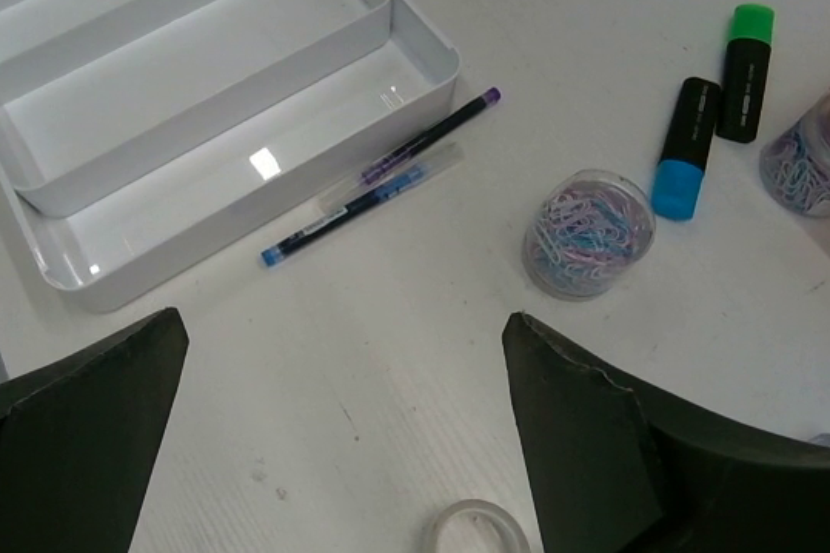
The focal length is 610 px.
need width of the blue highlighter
2.5 cm
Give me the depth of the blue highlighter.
36.5 cm
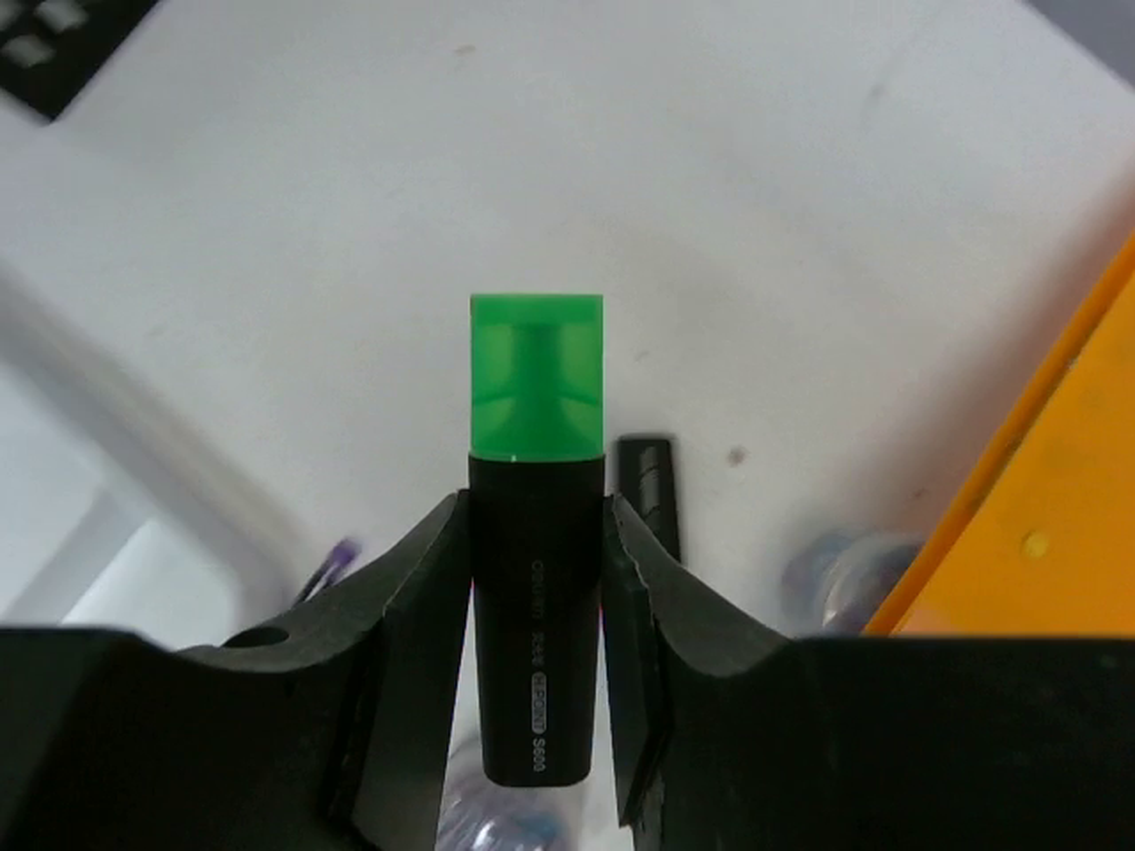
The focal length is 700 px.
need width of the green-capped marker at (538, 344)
2.5 cm
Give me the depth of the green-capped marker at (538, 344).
12.8 cm
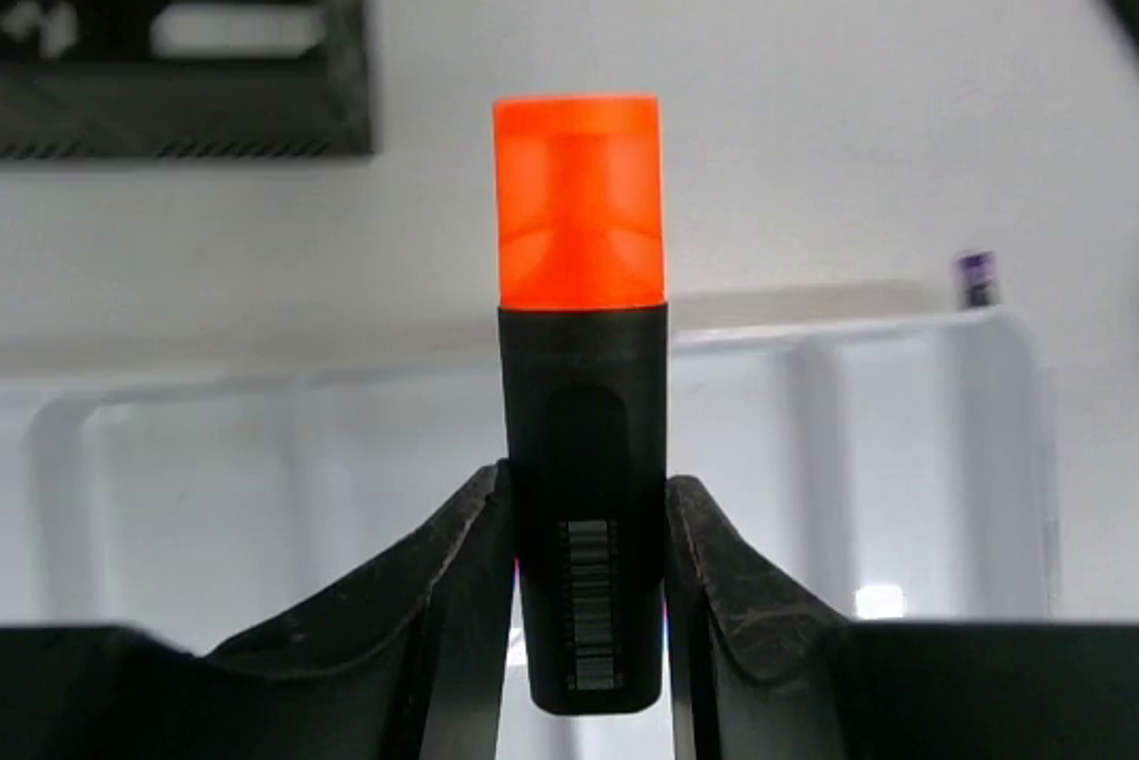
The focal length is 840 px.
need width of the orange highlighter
2.5 cm
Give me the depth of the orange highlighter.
11.7 cm
